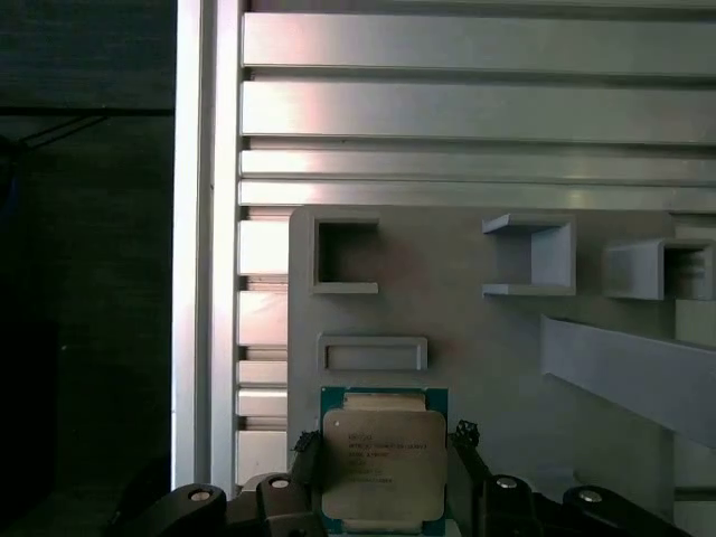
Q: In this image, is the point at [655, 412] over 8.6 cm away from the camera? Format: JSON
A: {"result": true}
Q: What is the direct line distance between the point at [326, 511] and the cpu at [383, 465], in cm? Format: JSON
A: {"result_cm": 2.6}
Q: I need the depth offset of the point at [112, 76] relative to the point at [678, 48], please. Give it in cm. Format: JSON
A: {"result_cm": 84.4}
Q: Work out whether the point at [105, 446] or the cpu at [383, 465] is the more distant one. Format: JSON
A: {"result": "point at [105, 446]"}
